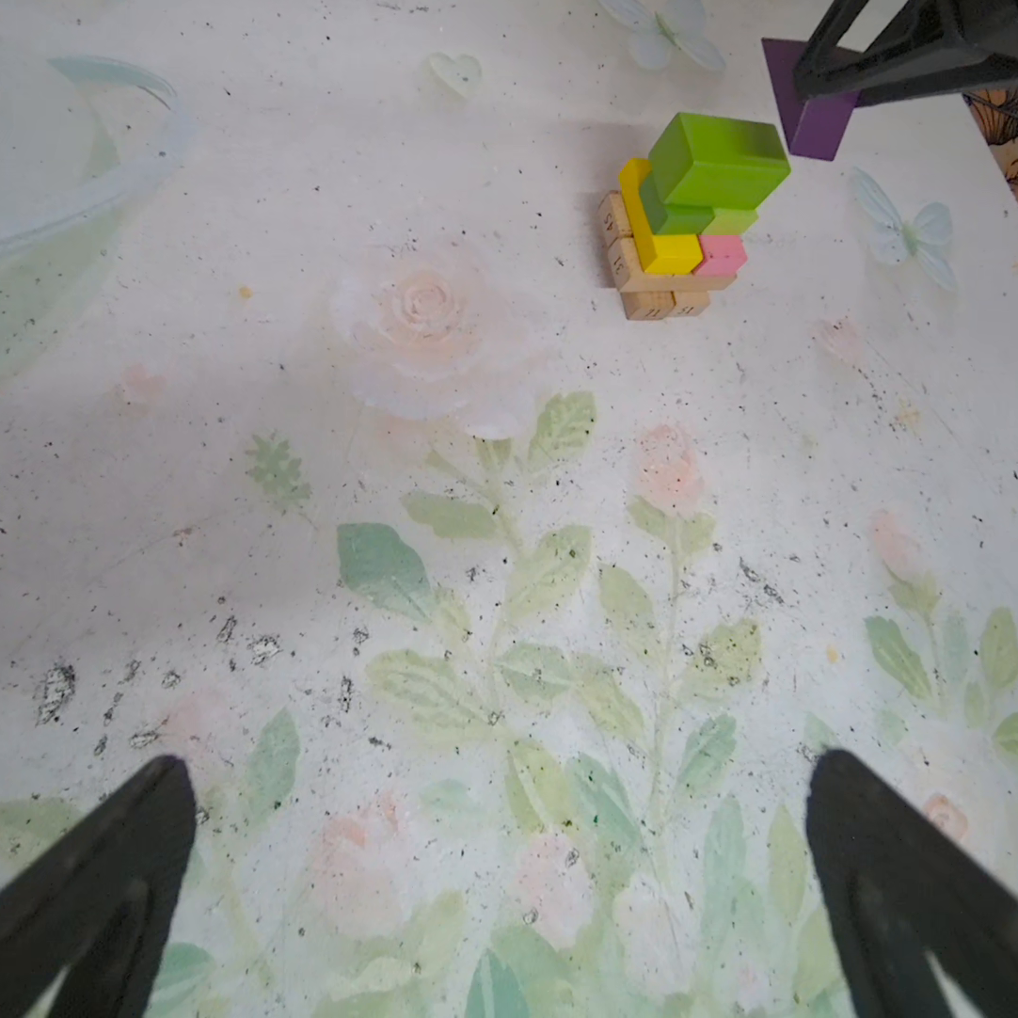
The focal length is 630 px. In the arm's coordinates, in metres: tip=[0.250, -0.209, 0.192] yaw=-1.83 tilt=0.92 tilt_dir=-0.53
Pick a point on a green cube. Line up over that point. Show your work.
Green cube: at (675, 216)
Where the gripper would land: (350, 756)
Error right in the image ≈ 0.137 m
Error up in the image ≈ 0.234 m
Image right, in the arm's axes = (cos(yaw), sin(yaw)) = (cos(-1.83), sin(-1.83)) = (-0.256, -0.967)
Image up, in the arm's axes = (-sin(yaw), cos(yaw)) = (0.967, -0.256)
Move = error right × image right + error up × image up = 0.137 × (-0.256, -0.967) + 0.234 × (0.967, -0.256) = (0.191, -0.192) m
New position = tip + move = (0.250, -0.209) + (0.191, -0.192) = (0.441, -0.401) m
Distance to move = √(0.191² + (-0.192)²) = 0.271 m
Already lined up (within 0.02 m)? 0.271 ≥ 0.02, so no
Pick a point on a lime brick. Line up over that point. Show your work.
Lime brick: at (719, 158)
Where the gripper would land: (350, 756)
Error right in the image ≈ 0.142 m
Error up in the image ≈ 0.242 m
Image right, in the arm's axes = (cos(yaw), sin(yaw)) = (cos(-1.83), sin(-1.83)) = (-0.256, -0.967)
Image up, in the arm's axes = (-sin(yaw), cos(yaw)) = (0.967, -0.256)
Move = error right × image right + error up × image up = 0.142 × (-0.256, -0.967) + 0.242 × (0.967, -0.256) = (0.198, -0.199) m
New position = tip + move = (0.250, -0.209) + (0.198, -0.199) = (0.448, -0.408) m
Distance to move = √(0.198² + (-0.199)²) = 0.281 m
Already lined up (within 0.02 m)? 0.281 ≥ 0.02, so no
